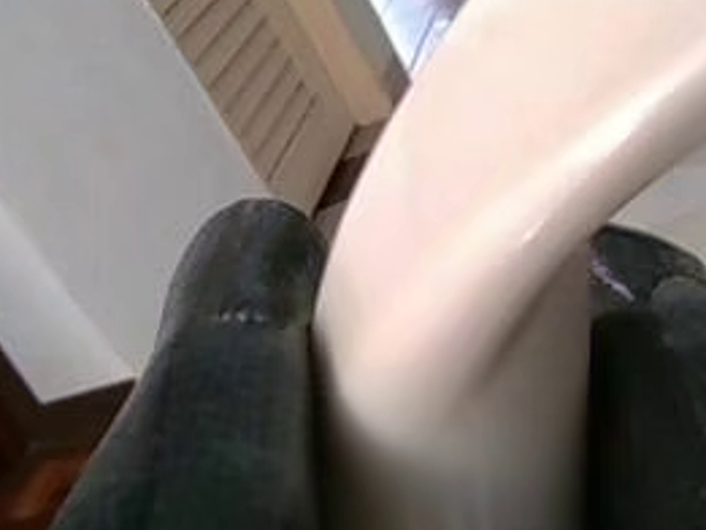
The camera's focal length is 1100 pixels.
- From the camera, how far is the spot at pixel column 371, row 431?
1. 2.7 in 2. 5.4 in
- 1
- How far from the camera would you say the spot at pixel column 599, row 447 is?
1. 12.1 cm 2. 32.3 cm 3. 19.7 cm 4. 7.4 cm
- 4
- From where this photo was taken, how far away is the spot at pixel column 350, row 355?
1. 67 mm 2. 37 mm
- 1
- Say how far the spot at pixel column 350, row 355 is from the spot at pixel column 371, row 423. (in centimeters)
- 0.4 cm
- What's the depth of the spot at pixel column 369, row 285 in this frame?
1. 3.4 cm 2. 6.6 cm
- 2
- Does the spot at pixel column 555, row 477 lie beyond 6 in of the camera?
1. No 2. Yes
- 1
